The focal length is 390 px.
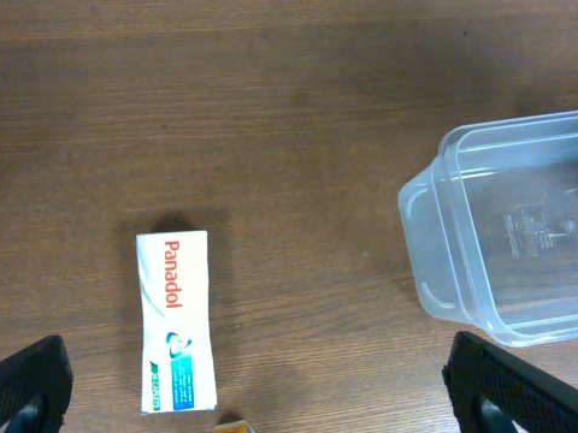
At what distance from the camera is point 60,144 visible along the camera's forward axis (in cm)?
30.8

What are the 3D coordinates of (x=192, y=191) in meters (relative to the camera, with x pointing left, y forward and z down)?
(0.080, 0.315, -0.020)

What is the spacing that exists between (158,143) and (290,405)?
232 mm

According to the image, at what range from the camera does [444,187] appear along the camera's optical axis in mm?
250

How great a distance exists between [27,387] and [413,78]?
374 millimetres

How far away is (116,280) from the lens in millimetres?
292

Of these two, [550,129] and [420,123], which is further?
[420,123]

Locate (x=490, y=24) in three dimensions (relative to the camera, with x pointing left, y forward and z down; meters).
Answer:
(-0.196, 0.392, -0.187)

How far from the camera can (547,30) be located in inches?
15.74

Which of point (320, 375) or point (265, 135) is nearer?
point (320, 375)

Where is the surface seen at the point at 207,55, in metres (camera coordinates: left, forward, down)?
(0.073, 0.343, -0.143)

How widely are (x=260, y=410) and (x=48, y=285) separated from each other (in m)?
0.186

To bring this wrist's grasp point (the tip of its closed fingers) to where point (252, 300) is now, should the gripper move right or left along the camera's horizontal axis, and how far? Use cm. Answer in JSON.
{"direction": "left", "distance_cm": 2.2}

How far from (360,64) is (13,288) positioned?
0.345 m

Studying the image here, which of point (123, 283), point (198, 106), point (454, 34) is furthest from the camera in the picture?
point (454, 34)

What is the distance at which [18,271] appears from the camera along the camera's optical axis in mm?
283

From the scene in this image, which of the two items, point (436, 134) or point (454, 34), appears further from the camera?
point (454, 34)

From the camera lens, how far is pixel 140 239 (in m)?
0.274

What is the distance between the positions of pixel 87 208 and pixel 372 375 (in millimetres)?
259

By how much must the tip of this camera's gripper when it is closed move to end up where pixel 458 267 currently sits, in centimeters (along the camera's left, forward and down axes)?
(-10.9, 14.8, -0.3)

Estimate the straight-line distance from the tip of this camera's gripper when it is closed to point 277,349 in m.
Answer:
0.215

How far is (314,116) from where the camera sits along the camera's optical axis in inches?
13.59

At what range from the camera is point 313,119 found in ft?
1.130

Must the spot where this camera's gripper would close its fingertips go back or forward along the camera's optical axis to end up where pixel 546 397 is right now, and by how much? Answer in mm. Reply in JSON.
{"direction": "back", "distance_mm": 28}

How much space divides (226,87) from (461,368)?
304 millimetres

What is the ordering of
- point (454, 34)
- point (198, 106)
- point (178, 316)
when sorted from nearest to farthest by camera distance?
point (178, 316) → point (198, 106) → point (454, 34)

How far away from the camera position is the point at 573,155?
0.339 m
